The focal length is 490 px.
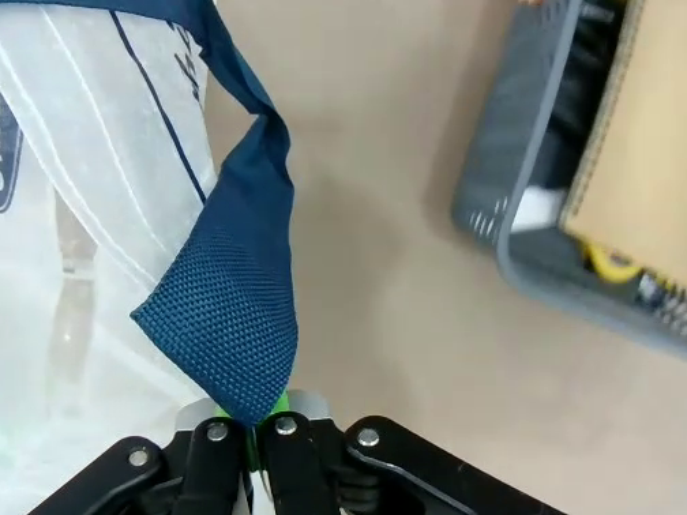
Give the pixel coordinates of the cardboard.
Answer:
(669, 136)

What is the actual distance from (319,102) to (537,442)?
30.9cm

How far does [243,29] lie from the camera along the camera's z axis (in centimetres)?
32.5

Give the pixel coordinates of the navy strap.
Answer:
(226,245)

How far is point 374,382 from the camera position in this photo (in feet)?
1.177

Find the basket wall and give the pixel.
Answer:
(506, 177)

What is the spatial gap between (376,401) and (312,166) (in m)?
0.177

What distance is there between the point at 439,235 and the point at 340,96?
0.118 metres

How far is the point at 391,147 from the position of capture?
33.4 cm

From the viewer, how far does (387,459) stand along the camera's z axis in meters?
0.097

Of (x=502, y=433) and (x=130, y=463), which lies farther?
(x=502, y=433)

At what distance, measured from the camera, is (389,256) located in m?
0.345

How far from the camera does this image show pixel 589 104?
28.7cm

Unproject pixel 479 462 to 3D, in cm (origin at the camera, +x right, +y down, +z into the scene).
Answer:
(11.0, 16.4, 36.5)

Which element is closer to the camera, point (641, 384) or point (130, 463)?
point (130, 463)

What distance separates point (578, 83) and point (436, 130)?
4.05 inches

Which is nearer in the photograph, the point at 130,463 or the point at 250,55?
the point at 130,463

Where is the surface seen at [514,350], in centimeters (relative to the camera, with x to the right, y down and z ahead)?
(12.7, 6.9, 35.1)

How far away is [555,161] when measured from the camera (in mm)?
300

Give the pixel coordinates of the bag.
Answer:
(8, 271)

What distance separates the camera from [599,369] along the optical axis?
13.79 inches
